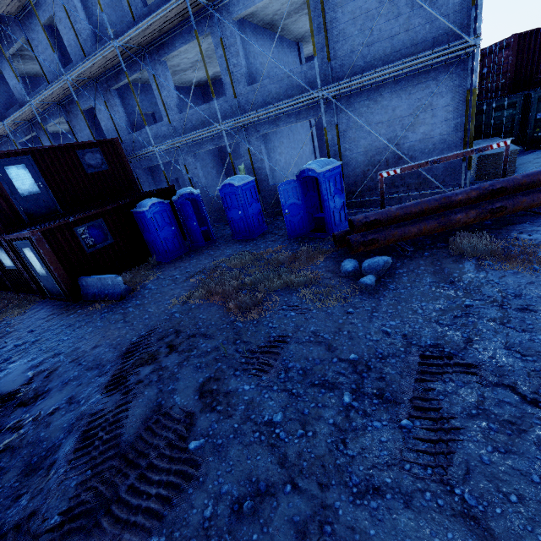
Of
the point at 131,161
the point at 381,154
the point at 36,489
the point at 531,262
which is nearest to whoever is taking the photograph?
the point at 36,489

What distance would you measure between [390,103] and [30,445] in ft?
41.7

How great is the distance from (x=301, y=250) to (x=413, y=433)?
618 cm

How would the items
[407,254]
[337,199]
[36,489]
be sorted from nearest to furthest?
1. [36,489]
2. [407,254]
3. [337,199]

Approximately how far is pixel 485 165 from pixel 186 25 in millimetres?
12956

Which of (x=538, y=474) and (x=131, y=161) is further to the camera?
(x=131, y=161)

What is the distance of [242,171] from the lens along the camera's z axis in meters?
28.5

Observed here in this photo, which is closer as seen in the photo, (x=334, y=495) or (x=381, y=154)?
(x=334, y=495)

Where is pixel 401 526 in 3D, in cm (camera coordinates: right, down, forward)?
(116, 228, 241)

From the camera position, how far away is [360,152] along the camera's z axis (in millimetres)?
10406

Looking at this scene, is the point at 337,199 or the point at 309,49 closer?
the point at 337,199

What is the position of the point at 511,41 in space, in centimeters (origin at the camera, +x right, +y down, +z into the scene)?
(1187, -1125, 1330)

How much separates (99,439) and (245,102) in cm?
1222

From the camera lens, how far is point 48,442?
4.40m

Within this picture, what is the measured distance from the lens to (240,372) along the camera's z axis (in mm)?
4570

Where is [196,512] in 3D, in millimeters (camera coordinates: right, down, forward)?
(-801, 2623, 2930)

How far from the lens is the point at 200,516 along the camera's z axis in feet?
9.46

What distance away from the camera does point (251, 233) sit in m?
11.0

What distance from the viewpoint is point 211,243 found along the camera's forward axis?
1183cm

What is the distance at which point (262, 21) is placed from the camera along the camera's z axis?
12250 mm

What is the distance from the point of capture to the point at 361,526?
2.48 metres

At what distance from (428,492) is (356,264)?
4.62 meters

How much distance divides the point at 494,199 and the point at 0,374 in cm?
1284
